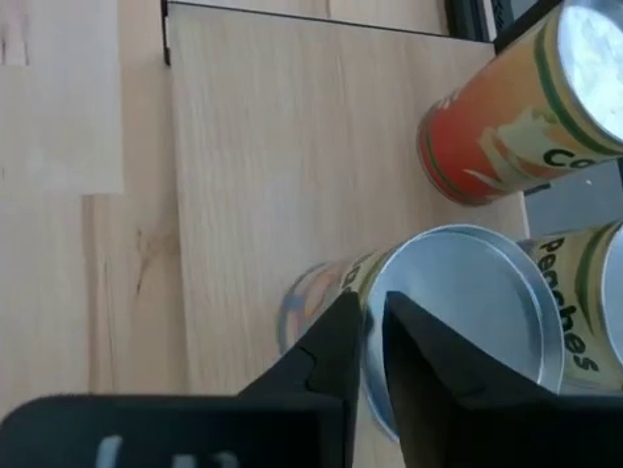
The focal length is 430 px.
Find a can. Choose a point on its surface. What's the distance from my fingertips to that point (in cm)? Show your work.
Where the fingertips would meet: at (372, 313), depth ≈ 10.9 cm
Can: at (578, 99), depth ≈ 15.4 cm
Ahead = object depth − fingertip depth = 15.4 − 10.9 = 4.5 cm
Right of the fingertips ≈ 7.9 cm
Down from the fingertips ≈ -6.9 cm
Total distance = √(ahead² + right² + down²) = √(4.5² + 7.9² + (-6.9)²) = 11.4 cm
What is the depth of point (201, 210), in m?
0.191
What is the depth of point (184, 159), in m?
0.193
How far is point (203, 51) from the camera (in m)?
0.203
